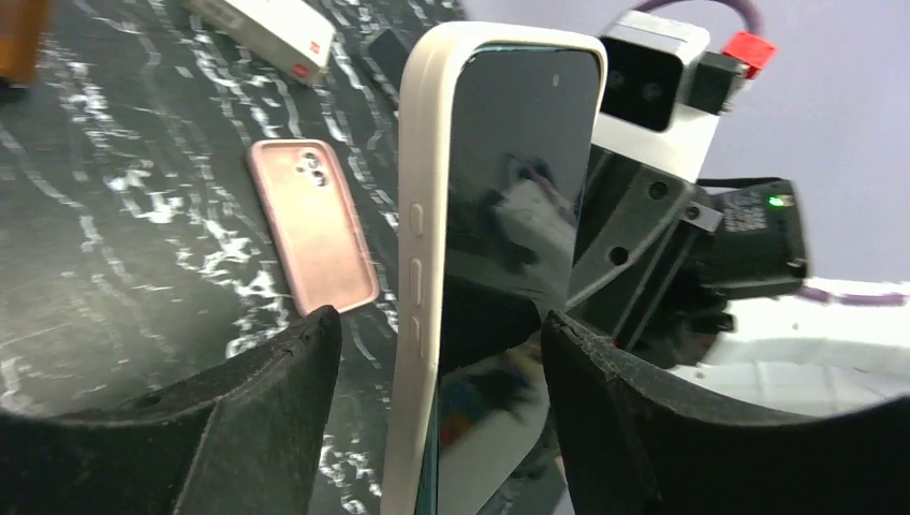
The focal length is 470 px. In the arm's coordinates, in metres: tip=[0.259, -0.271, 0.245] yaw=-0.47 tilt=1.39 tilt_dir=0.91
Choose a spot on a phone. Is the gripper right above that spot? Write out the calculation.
Phone: at (516, 182)
Going straight down, the gripper lands at: (439, 317)
Offset right in the image ≈ -0.019 m, ignoring height (the point only appears right of the landing spot because of the viewpoint)
Offset up in the image ≈ 0.020 m
Image right, in the arm's axes = (cos(yaw), sin(yaw)) = (cos(-0.47), sin(-0.47)) = (0.892, -0.453)
Image up, in the arm's axes = (-sin(yaw), cos(yaw)) = (0.453, 0.892)
Move = offset right × image right + offset up × image up = -0.019 × (0.892, -0.453) + 0.020 × (0.453, 0.892) = (-0.008, 0.026) m
Target = tip + move = (0.259, -0.271) + (-0.008, 0.026) = (0.251, -0.245) m
Distance to move = √((-0.008)² + 0.026²) = 0.027 m
Lined up (within 0.02 m)? 0.027 ≥ 0.02, so no
